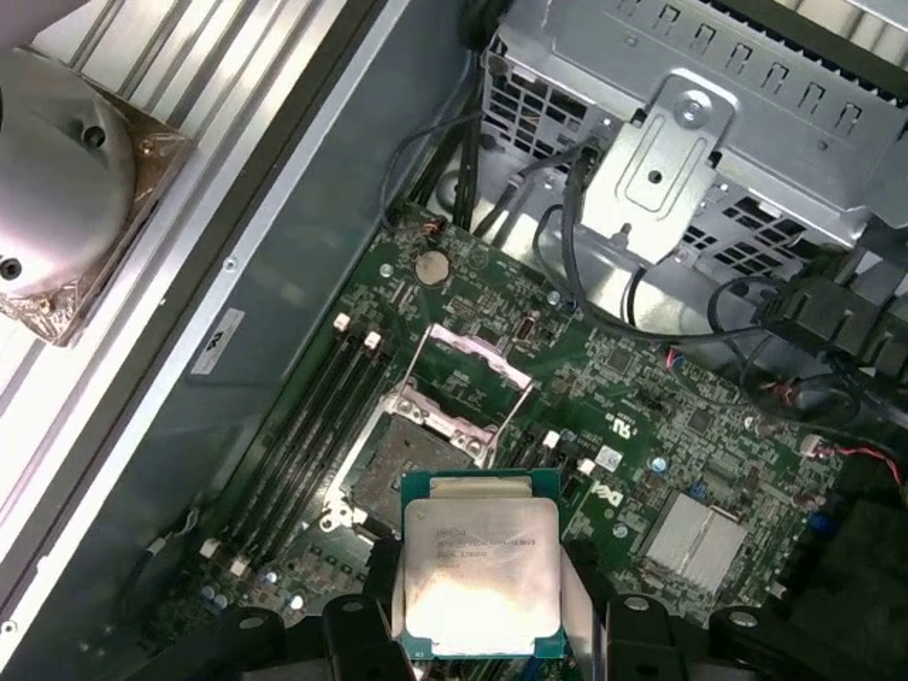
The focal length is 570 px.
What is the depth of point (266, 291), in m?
0.241
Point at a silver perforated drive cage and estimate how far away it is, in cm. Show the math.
Position in the image: (748, 156)
Opposite edges: (493, 44), (865, 223)
Apparent size = √((865 − 493)² + (223 − 44)²) = 413 px
Real size ≈ 19.1 cm
Depth = focal length × real size / apparent size = 570 × 19.1 / 413 = 26.4 cm
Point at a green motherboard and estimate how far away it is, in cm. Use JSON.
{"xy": [660, 464], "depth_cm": 31.9}
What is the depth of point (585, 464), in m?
0.306
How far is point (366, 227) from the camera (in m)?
0.324
